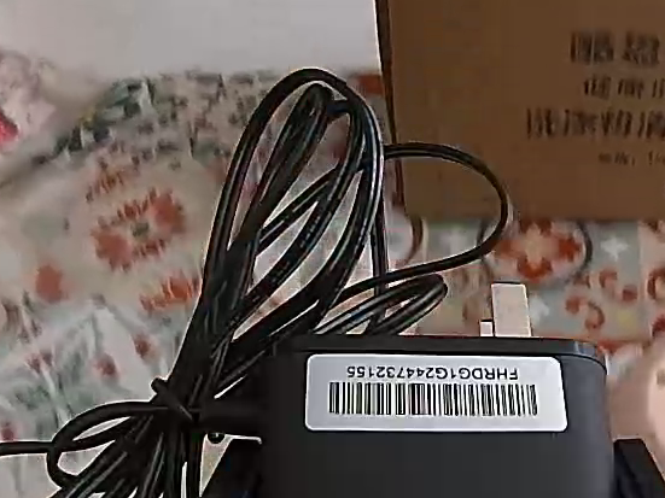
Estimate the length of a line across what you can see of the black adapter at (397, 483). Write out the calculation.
Real size ≈ 5.0 cm
Edge pixels: (260, 486), (615, 480)
Apparent size = √((615 - 260)² + (486 - 480)²) = 355 px
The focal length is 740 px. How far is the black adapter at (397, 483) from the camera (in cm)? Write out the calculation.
Distance from the camera = focal length · real size / apparent size = 740 · 5.0 / 355 = 10.4 cm
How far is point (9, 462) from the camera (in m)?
0.250
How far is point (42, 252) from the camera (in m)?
0.332
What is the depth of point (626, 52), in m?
0.261
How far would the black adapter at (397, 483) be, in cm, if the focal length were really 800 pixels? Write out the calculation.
Distance from the camera = focal length · real size / apparent size = 800 · 5.0 / 355 = 11.3 cm
